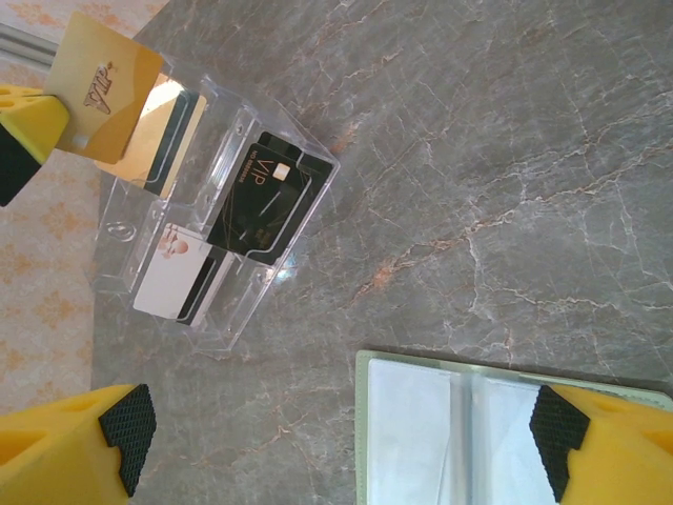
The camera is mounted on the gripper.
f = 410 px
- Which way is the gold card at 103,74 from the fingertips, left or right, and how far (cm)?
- 15.1 cm left
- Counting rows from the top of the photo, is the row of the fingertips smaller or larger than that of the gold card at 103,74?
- larger
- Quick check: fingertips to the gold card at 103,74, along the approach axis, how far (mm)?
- 212 mm
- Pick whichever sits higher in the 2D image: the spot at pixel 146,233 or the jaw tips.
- the spot at pixel 146,233
